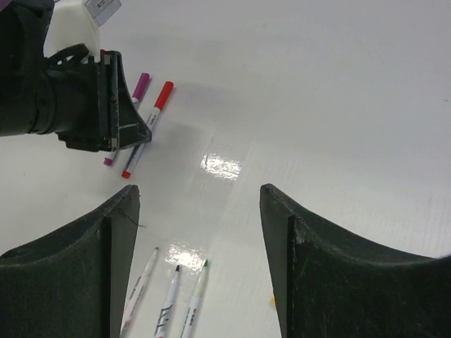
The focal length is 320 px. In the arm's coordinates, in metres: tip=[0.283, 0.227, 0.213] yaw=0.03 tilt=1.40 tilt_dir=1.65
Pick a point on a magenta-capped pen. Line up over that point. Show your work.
Magenta-capped pen: pixel (142, 86)
Spot straight below the gripper: (256, 264)
Gap right in the picture ≈ -0.135 m
Gap up in the picture ≈ 0.241 m
Picture right, in the arm's axes = (cos(yaw), sin(yaw)) = (cos(0.03), sin(0.03)) = (1.000, 0.030)
Picture up, in the arm's axes = (-sin(yaw), cos(yaw)) = (-0.030, 1.000)
Move = gap right × picture right + gap up × picture up = -0.135 × (1.000, 0.030) + 0.241 × (-0.030, 1.000) = (-0.142, 0.237) m
New position = tip + move = (0.283, 0.227) + (-0.142, 0.237) = (0.141, 0.464) m
Distance to move = √((-0.142)² + 0.237²) = 0.276 m
Lined up already (within 0.02 m)? 0.276 ≥ 0.02, so no
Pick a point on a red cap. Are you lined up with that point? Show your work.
Red cap: pixel (167, 89)
Spot straight below the gripper: (256, 264)
Gap right in the picture ≈ -0.097 m
Gap up in the picture ≈ 0.228 m
Picture right, in the arm's axes = (cos(yaw), sin(yaw)) = (cos(0.03), sin(0.03)) = (1.000, 0.030)
Picture up, in the arm's axes = (-sin(yaw), cos(yaw)) = (-0.030, 1.000)
Move = gap right × picture right + gap up × picture up = -0.097 × (1.000, 0.030) + 0.228 × (-0.030, 1.000) = (-0.104, 0.225) m
New position = tip + move = (0.283, 0.227) + (-0.104, 0.225) = (0.179, 0.452) m
Distance to move = √((-0.104)² + 0.225²) = 0.248 m
Lined up (within 0.02 m)? 0.248 ≥ 0.02, so no
